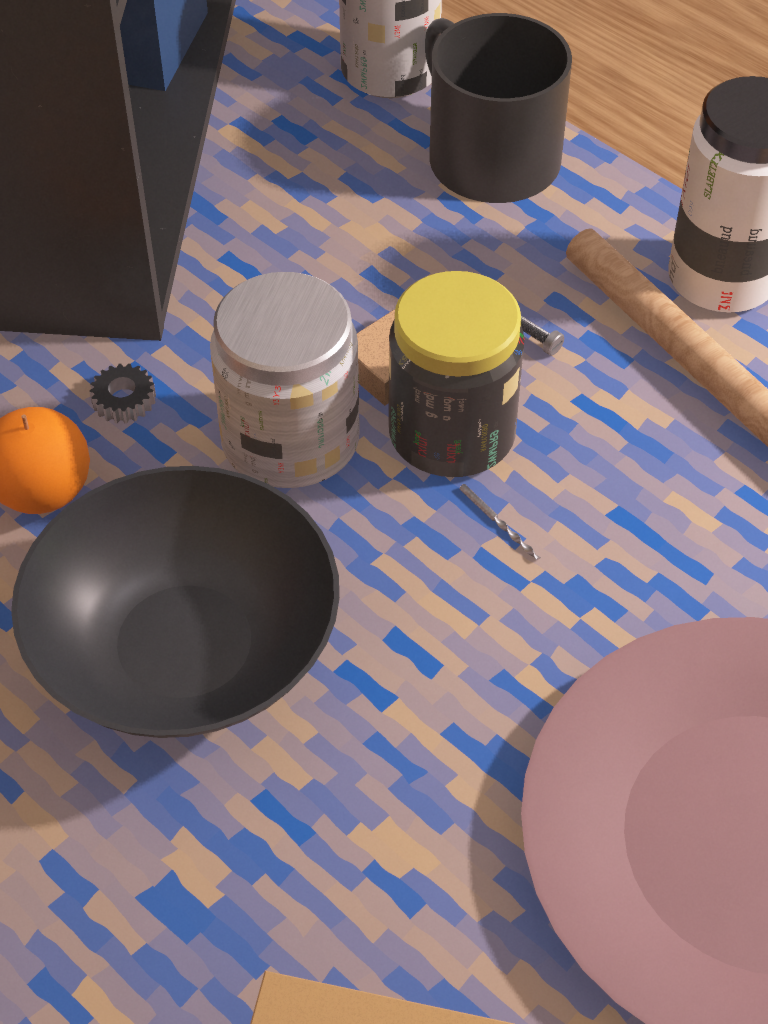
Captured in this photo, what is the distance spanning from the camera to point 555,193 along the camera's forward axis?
1.154 m

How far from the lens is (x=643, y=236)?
1129 mm

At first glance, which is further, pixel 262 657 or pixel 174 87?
pixel 174 87

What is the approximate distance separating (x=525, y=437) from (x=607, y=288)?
124 mm

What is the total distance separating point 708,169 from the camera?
39.49 inches

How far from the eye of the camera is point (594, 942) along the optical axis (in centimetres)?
81.4

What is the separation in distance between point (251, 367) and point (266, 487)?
0.067 meters

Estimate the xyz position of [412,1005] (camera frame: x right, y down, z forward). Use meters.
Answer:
(0.012, 0.216, 0.753)

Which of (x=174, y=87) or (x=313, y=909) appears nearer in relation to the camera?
(x=313, y=909)

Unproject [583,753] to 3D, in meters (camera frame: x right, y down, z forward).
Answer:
(0.102, 0.124, 0.879)

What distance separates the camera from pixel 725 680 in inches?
35.79

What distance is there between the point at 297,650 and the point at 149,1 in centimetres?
48.8

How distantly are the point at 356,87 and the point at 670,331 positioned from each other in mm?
317

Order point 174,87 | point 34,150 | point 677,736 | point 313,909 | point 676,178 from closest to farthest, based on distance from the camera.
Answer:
1. point 313,909
2. point 677,736
3. point 34,150
4. point 174,87
5. point 676,178

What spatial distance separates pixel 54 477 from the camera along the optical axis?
953mm

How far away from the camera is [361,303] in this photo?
1.092 m

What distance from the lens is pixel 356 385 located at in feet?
3.188
